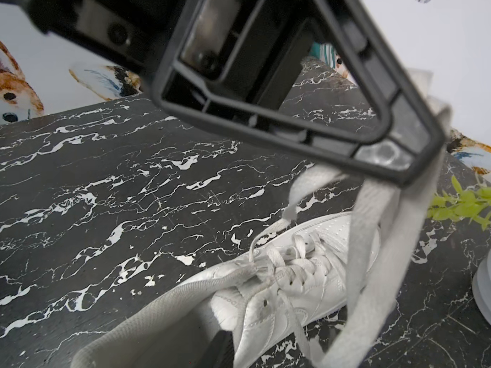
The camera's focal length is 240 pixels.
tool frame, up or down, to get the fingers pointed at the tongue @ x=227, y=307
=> down
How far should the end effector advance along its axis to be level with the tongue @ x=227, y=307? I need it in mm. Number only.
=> 61
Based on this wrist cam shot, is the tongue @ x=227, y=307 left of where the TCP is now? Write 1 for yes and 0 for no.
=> 1
